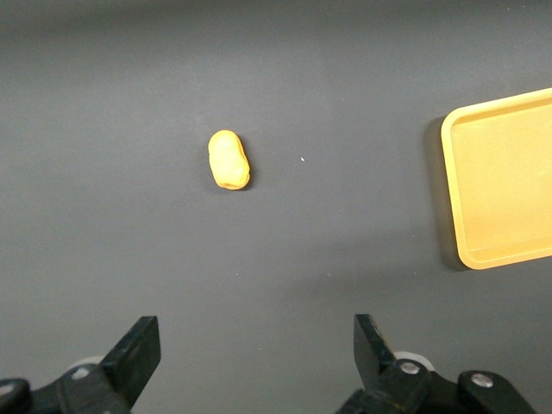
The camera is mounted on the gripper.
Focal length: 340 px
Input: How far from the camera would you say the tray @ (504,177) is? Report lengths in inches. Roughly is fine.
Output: ~21 inches
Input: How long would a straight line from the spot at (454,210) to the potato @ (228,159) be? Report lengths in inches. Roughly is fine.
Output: ~14 inches
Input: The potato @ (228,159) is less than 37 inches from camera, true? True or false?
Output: true
